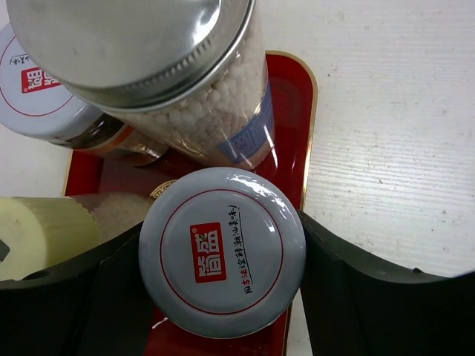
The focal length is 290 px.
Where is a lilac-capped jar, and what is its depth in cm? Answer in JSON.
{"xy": [221, 251], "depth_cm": 9.9}
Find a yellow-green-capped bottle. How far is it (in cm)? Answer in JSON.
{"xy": [44, 231], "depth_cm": 10.8}
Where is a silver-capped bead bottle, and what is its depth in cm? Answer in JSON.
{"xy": [126, 44], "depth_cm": 6.0}
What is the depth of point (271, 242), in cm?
10.0
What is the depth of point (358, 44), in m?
0.207
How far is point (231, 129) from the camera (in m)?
0.108
